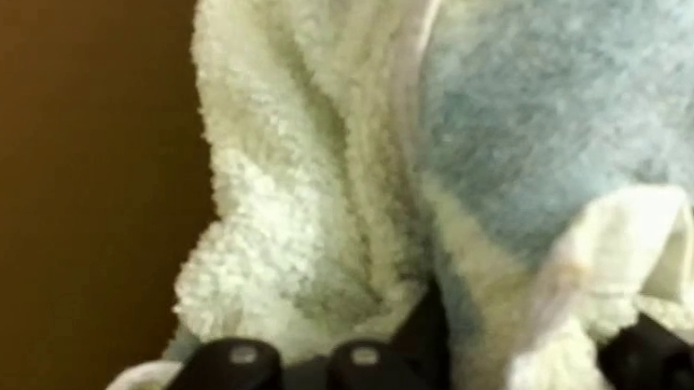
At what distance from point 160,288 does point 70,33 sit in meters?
0.133

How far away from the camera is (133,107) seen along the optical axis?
1.318ft

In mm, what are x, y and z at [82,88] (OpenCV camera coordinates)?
(-131, -52, 400)

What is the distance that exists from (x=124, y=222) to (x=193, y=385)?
302 millimetres

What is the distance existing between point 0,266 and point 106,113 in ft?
0.304

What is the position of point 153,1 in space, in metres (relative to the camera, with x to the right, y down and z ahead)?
(-0.096, -0.096, 0.403)

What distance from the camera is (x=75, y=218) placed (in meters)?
0.400

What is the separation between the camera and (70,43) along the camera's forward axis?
0.400 metres

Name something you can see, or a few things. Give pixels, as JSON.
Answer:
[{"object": "towel", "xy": [538, 122]}]

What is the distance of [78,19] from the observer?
1.313 feet

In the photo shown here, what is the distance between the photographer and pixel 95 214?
15.77 inches

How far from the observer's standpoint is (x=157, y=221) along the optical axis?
403 mm

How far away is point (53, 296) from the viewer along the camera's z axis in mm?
400

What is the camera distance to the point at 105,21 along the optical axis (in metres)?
0.401
